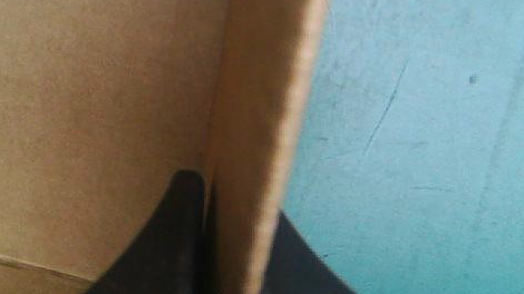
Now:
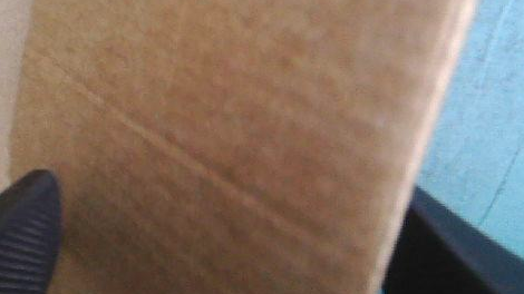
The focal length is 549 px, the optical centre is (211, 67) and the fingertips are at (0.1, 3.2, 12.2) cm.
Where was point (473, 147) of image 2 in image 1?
[372, 67]
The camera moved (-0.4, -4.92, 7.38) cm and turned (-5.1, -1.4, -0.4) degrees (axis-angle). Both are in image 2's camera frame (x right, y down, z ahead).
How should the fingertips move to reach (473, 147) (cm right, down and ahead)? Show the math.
Match in image 1: (372, 67)
Lens distortion: small
Corrected for the turn = (372, 67) rotated by (5.1, 1.4, 0.4) degrees = (388, 19)
Parallax in y = 19 − 147 = -128 px
Pixels from centre = 19 − 67 = -48 px
Depth = (focal length × move down − pixels from centre × move ahead) ÷ parallax = (549 × (-4.92) − (-48) × 7.38) ÷ (-128) = (-2701.08 − (-354.24)) ÷ (-128) = -2346.84 ÷ (-128) = 18.3 cm
Right of the camera = (x − centre x) × depth ÷ focal length = (473 − 211) × 18.3 ÷ 549 = 8.7 cm
Down from the camera = (y − centre y) × depth ÷ focal length = (147 − 67) × 18.3 ÷ 549 = 2.7 cm
Offset = (right, down, depth) − fingertips = (8.7, 2.7, 18.3) − (0.1, 3.2, 12.2) = (8.6, -0.5, 6.1) cm
Is that point where the fingertips would close? no
